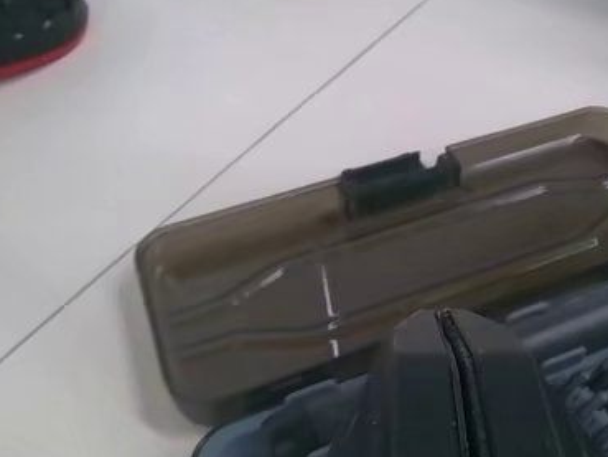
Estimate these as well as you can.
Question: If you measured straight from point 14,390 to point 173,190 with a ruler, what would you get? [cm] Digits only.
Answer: 10.2

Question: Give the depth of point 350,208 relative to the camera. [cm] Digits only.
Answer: 24.7

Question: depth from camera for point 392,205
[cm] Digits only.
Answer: 24.8

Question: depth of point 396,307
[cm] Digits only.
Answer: 21.0

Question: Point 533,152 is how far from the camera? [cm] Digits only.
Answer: 26.0

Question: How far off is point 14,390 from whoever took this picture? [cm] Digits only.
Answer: 21.5

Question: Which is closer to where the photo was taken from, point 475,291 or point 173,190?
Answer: point 475,291

